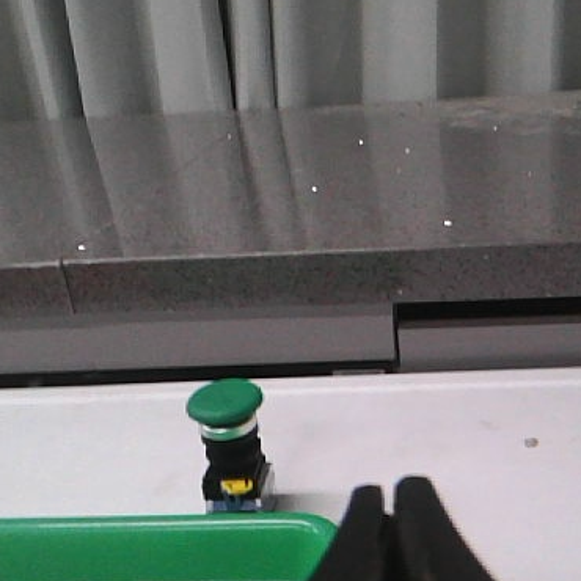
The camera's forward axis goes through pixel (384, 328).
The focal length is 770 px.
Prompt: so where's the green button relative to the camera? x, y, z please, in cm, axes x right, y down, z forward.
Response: (-7.9, 3.7, 38.2)

